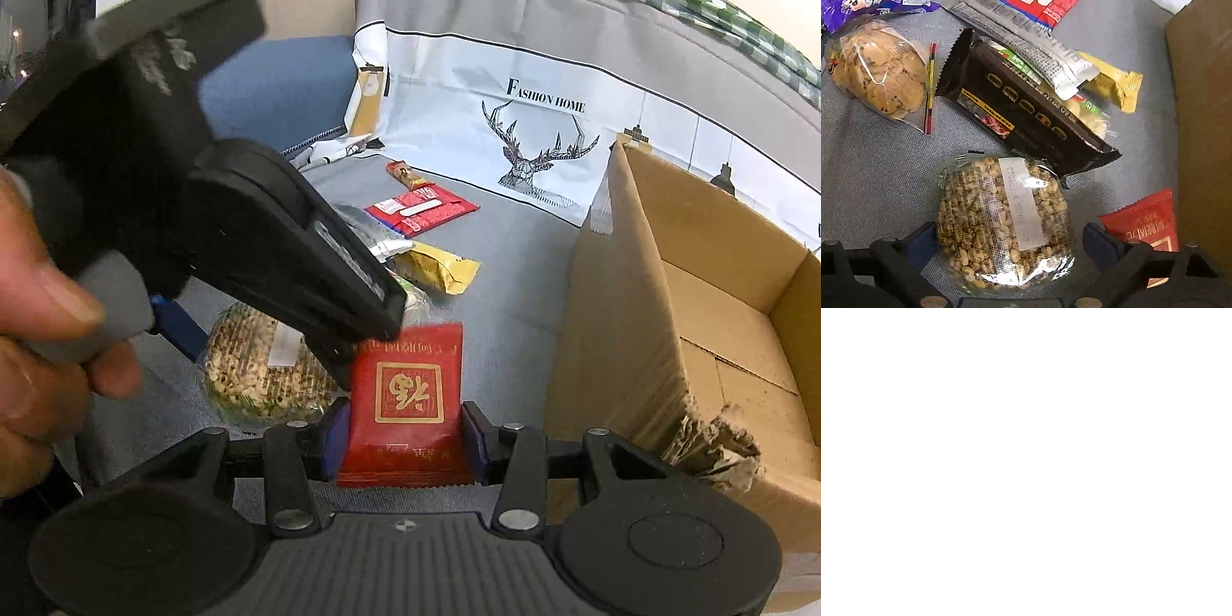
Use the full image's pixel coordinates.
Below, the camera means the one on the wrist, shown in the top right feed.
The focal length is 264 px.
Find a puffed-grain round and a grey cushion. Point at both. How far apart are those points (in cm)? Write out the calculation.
Puffed-grain round: pixel (1004, 223), depth ≈ 13.0 cm
Grey cushion: pixel (854, 175), depth ≈ 15.4 cm
Gap across the image ≈ 10.4 cm
Depth gap = 15.4 - 13.0 = 2.4 cm
Straight-line distance = sqrt(gap across the image^2 + depth gap^2) = sqrt(10.4^2 + 2.4^2) = 10.7 cm
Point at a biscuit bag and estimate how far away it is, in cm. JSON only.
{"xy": [878, 69], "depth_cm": 14.4}
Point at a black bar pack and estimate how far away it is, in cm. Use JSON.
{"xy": [1027, 104], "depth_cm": 14.8}
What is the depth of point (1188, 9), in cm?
23.0
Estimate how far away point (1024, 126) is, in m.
0.159
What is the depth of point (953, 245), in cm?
12.7
